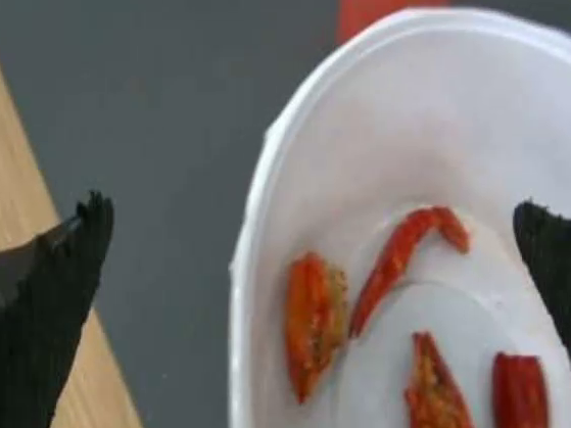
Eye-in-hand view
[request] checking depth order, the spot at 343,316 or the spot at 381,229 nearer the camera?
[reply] The spot at 343,316.
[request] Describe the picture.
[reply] A white round container holding several red pieces that look like dried chilies sits on a dark gray surface, with black gripper fingers at both sides.
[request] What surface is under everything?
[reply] A dark gray surface beside light wood
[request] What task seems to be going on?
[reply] The gripper seems to be picking up or dropping off items at a white container.
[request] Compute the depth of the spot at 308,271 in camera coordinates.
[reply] 231 millimeters.
